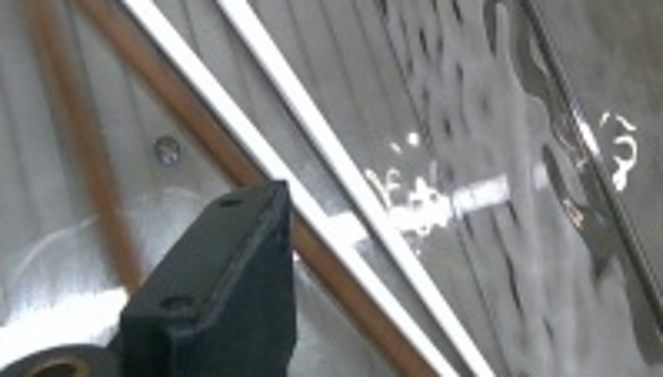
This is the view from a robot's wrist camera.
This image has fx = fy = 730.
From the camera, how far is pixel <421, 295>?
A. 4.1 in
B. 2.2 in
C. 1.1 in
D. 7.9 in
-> D
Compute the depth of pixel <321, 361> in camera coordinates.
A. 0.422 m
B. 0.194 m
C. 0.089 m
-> B
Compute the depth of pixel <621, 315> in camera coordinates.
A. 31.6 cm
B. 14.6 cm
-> B
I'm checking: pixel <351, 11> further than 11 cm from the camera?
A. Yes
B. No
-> A
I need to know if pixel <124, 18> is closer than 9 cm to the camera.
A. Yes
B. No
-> B
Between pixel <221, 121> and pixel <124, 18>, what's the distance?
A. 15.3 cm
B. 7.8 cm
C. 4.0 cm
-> C
